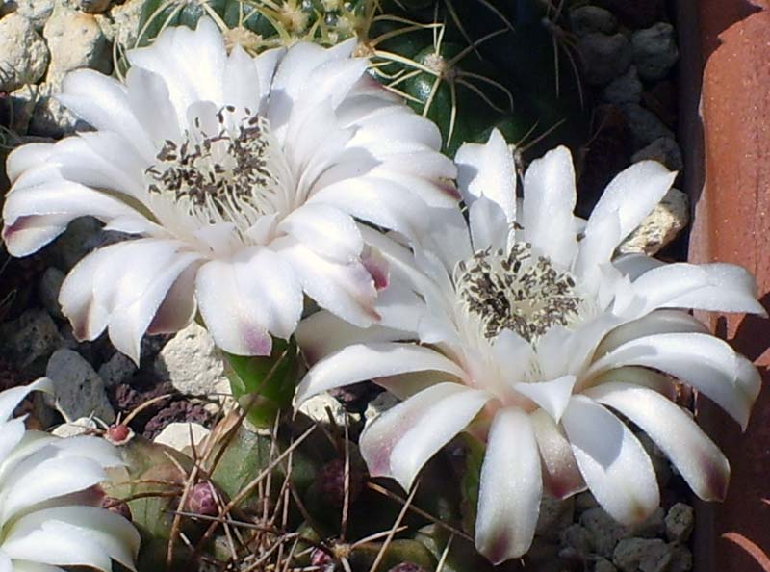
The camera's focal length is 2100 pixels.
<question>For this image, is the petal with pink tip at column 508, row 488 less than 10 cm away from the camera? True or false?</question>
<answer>False</answer>
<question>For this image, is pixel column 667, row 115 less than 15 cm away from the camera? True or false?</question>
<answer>False</answer>
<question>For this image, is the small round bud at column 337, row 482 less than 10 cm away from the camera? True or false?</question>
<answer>False</answer>
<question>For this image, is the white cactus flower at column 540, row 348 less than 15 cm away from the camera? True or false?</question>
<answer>False</answer>
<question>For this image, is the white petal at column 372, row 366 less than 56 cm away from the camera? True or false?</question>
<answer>True</answer>
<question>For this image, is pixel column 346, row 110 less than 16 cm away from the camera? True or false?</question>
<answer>False</answer>
